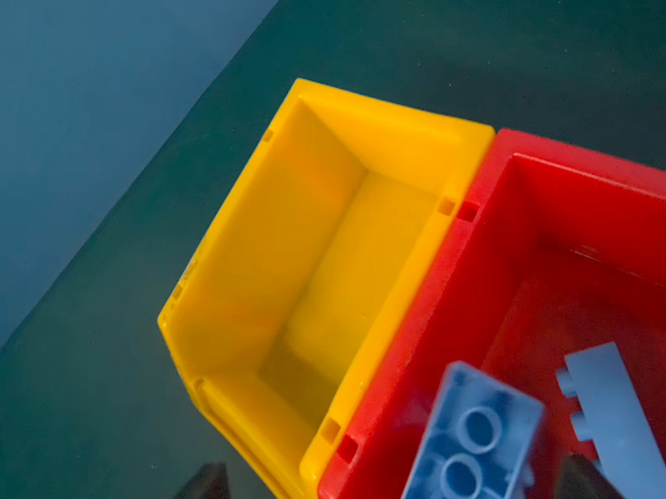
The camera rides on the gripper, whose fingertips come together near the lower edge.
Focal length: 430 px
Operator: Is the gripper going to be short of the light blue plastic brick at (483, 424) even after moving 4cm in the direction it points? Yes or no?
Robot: yes
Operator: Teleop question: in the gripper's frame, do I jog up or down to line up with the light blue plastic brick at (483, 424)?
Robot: down
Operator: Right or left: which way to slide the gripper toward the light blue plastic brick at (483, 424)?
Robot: right
